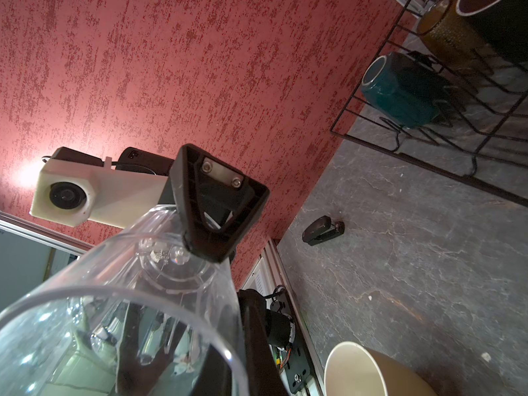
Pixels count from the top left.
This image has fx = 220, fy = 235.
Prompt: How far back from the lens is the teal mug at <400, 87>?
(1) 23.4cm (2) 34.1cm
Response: 2

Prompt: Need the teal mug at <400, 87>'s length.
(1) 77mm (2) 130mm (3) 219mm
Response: 2

